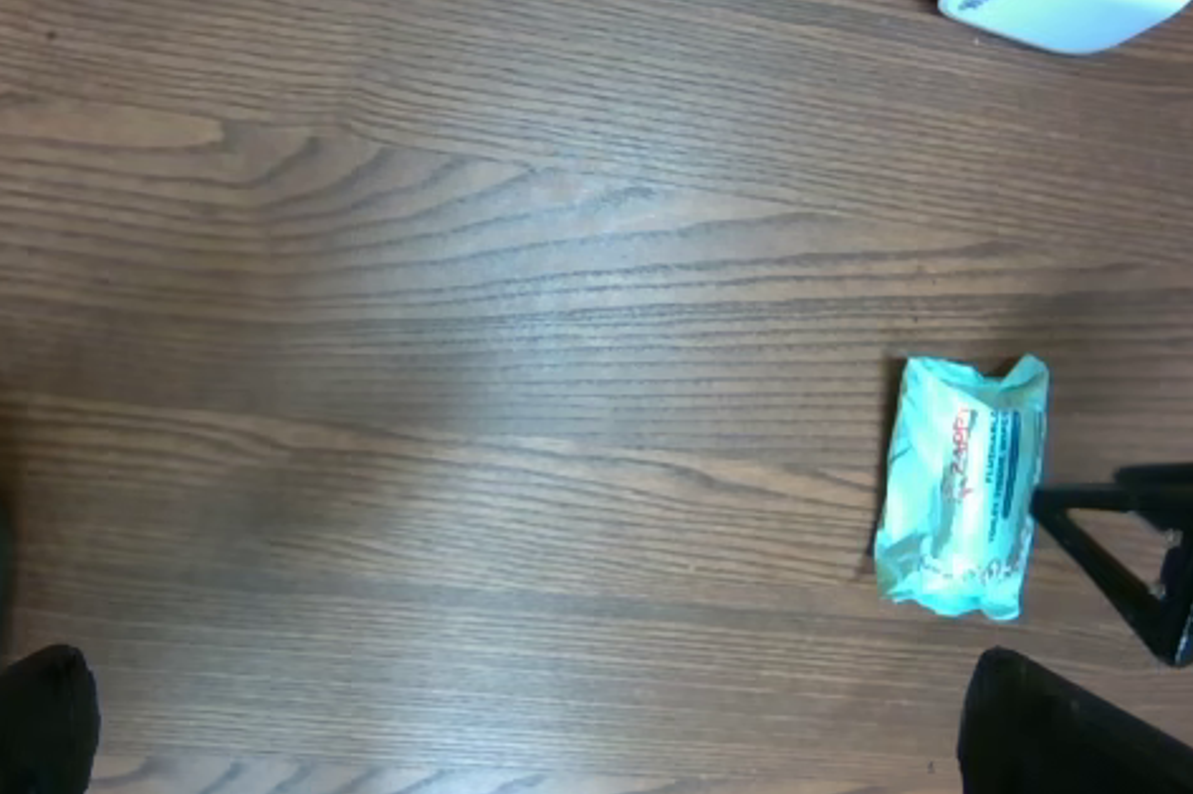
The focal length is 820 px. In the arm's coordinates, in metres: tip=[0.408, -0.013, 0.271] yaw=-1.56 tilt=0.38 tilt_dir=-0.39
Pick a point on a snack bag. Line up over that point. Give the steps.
Snack bag: pixel (971, 418)
Spot straight below the gripper: (421, 413)
Gap right in the picture ~ 0.256 m
Gap up in the picture ~ -0.003 m
Picture right, in the arm's axes = (cos(yaw), sin(yaw)) = (cos(-1.56), sin(-1.56)) = (0.011, -1.000)
Picture up, in the arm's axes = (-sin(yaw), cos(yaw)) = (1.000, 0.011)
Move = gap right * picture right + gap up * picture up = 0.256 * (0.011, -1.000) + (-0.003) * (1.000, 0.011) = (0.000, -0.256) m
Target = tip + move = (0.408, -0.013) + (0.000, -0.256) = (0.408, -0.269) m
Length of the move = sqrt(0.000**2 + (-0.256)**2) = 0.256 m
Lined up already (within 0.02 m)? 0.256 >= 0.02, so no
